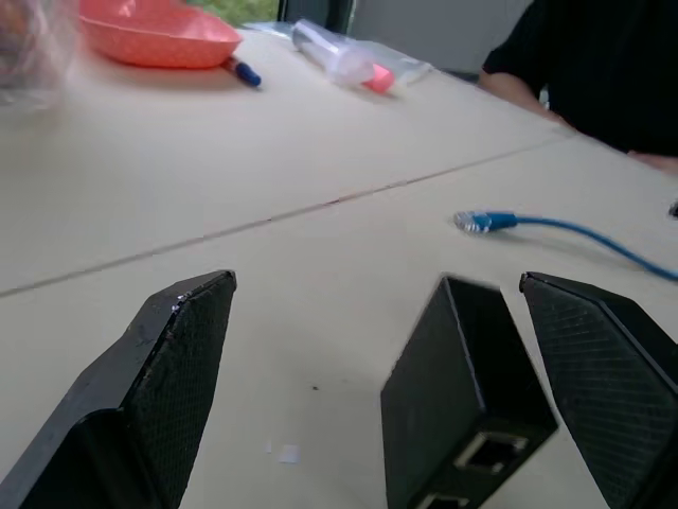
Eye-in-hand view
Can you tell if point (653, 347) is more than 2.8 cm away from the camera? Reply YES or NO.
Answer: YES
Can you tell if point (293, 384) is more than 5.4 cm away from the camera? Reply YES or NO.
Answer: YES
Can you tell if point (348, 195) is more than 55 cm away from the camera? Reply YES or NO.
Answer: NO
Can you tell if point (612, 383) is more than 5 cm away from the camera? Reply YES or NO.
Answer: YES
Can you tell if point (397, 494) is more than 20 cm away from the camera? Reply YES or NO.
Answer: NO
Can you tell if point (583, 386) is more than 10 cm away from the camera? Reply YES or NO.
Answer: NO
